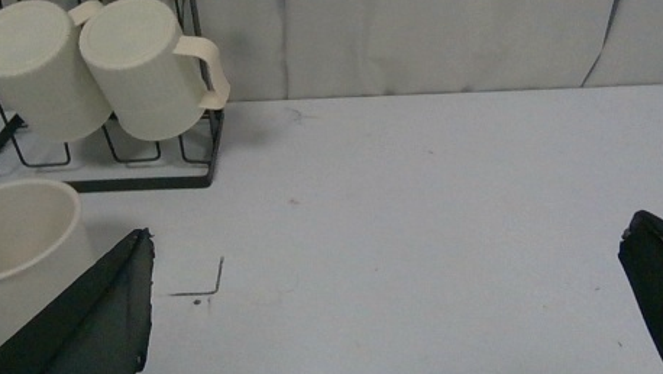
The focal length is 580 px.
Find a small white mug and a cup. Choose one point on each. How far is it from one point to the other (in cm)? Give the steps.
Small white mug: pixel (25, 45), depth ≈ 42.7 cm
Cup: pixel (9, 247), depth ≈ 40.6 cm
Offset across the image ≈ 14.5 cm
Depth offset = 42.7 − 40.6 = 2.1 cm
Straight-line distance = √(offset across the image² + depth offset²) = √(14.5² + 2.1²) = 14.7 cm
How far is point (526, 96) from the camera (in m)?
0.65
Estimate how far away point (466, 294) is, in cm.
41.2
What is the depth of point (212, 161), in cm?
53.8
